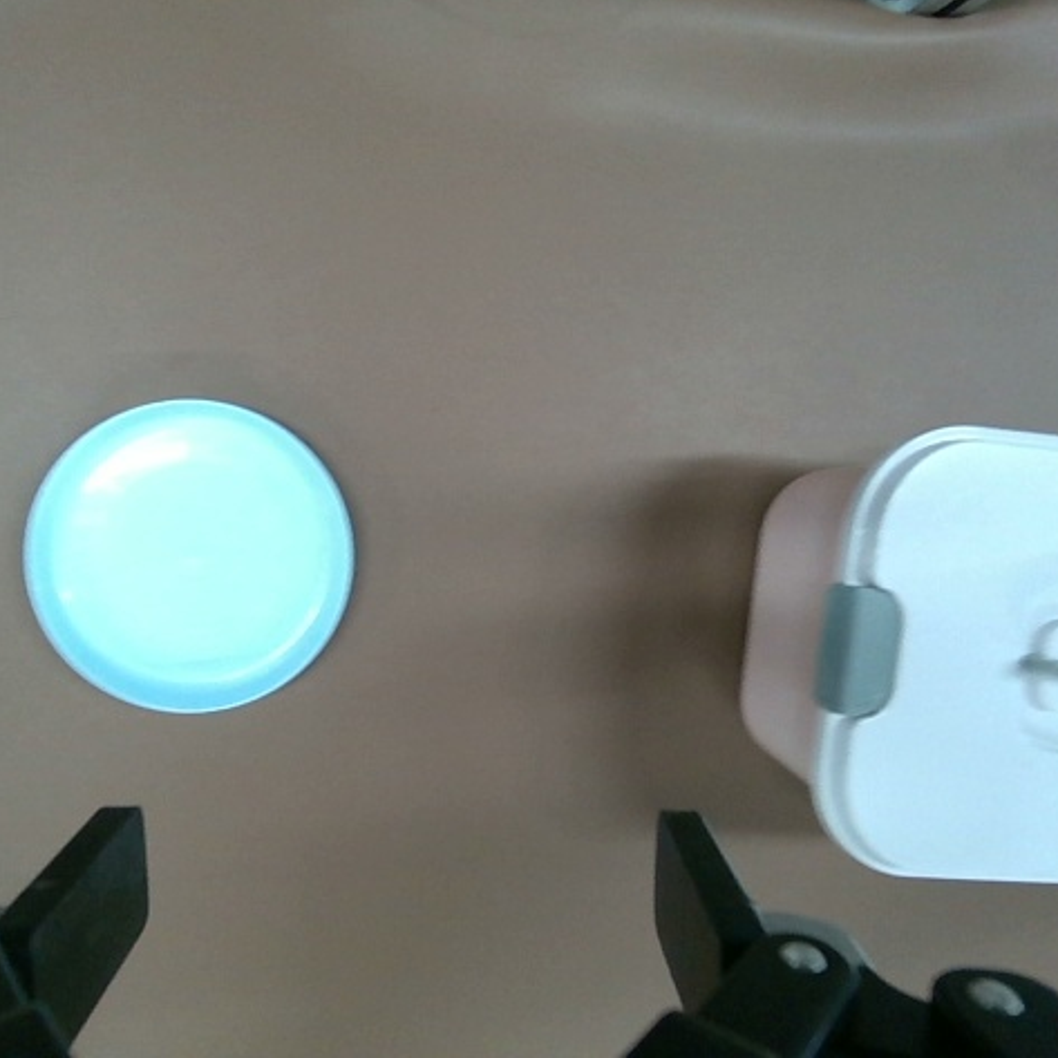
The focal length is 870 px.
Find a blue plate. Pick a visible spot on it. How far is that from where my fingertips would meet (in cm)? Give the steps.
Where the fingertips would meet: pixel (399, 858), depth: about 16.4 cm
Blue plate: pixel (186, 533), depth: about 51.7 cm
Forward = object depth - fingertip depth = 51.7 - 16.4 = 35.3 cm
Right of the fingertips: about -14.9 cm
Down from the fingertips: about -6.1 cm
Straight-line distance = sqrt(forward^2 + right^2 + down^2) = sqrt(35.3^2 + (-14.9)^2 + (-6.1)^2) = 38.8 cm
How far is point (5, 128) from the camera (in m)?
0.491
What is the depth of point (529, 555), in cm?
56.0
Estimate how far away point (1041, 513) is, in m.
0.443
